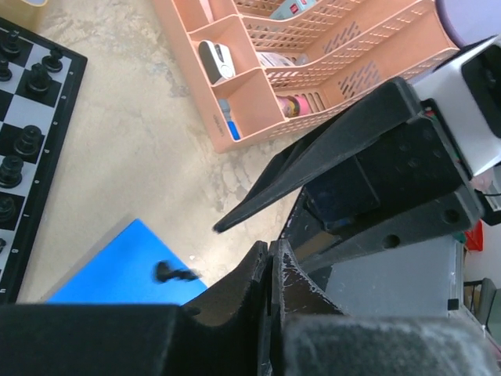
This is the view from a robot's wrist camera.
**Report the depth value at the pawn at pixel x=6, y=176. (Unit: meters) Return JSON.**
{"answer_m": 0.273}

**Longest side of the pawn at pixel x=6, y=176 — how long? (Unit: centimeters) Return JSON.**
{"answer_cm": 3.0}

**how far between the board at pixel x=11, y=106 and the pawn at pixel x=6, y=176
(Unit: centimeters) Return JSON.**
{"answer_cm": 7.6}

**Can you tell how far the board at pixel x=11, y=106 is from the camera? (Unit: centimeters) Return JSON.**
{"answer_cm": 30.5}

